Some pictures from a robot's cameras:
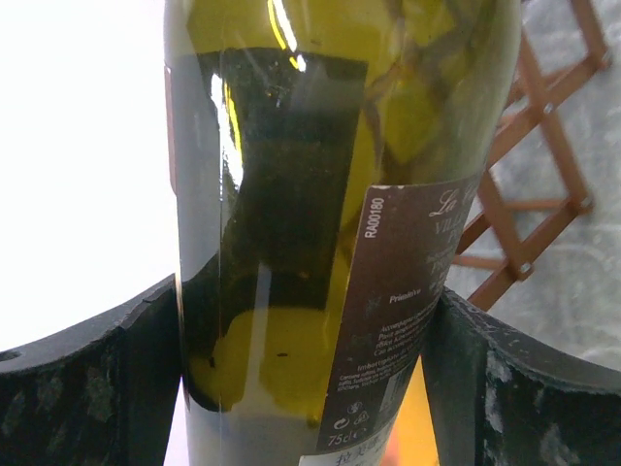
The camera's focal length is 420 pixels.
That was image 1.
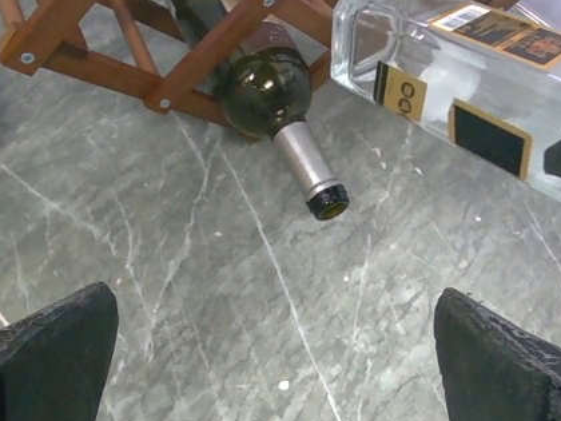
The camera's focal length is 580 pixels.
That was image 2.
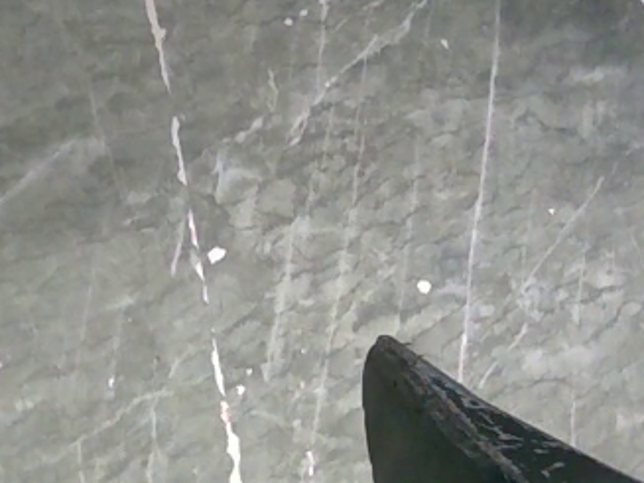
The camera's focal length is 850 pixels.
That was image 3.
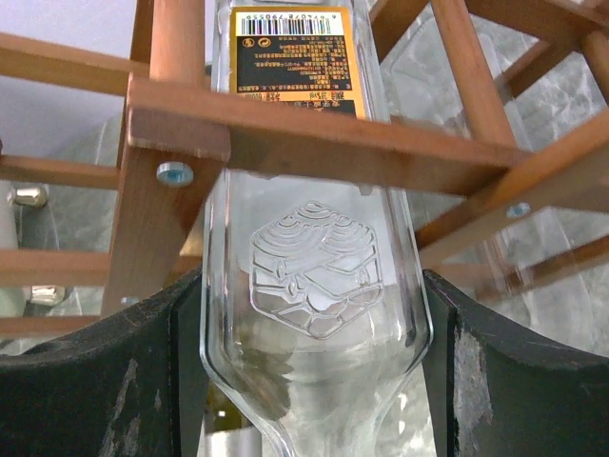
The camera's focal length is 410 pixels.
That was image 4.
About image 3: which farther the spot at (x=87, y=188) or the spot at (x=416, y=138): spot at (x=416, y=138)
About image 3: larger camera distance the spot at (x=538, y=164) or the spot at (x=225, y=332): spot at (x=538, y=164)
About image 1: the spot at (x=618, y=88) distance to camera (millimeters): 413
